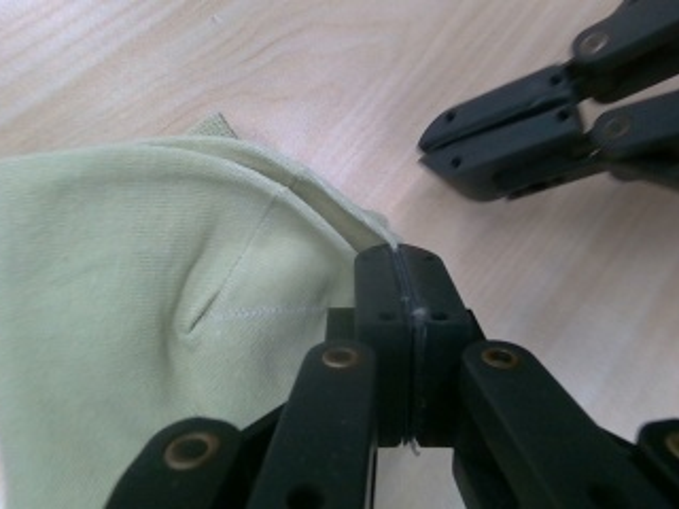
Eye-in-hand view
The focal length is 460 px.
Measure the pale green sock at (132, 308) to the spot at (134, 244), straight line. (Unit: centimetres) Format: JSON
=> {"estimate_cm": 1.4}
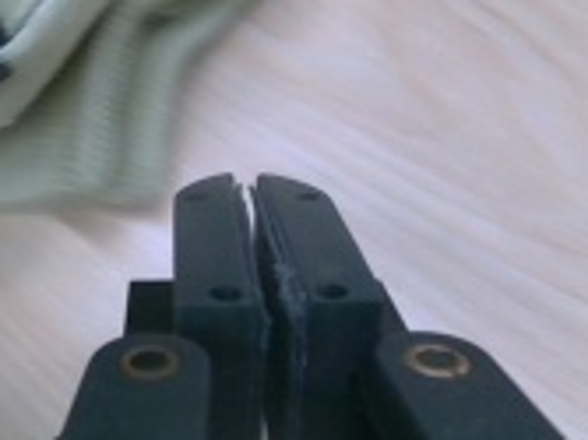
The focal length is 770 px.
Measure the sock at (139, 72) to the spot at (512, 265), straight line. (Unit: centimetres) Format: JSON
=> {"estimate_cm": 7.0}
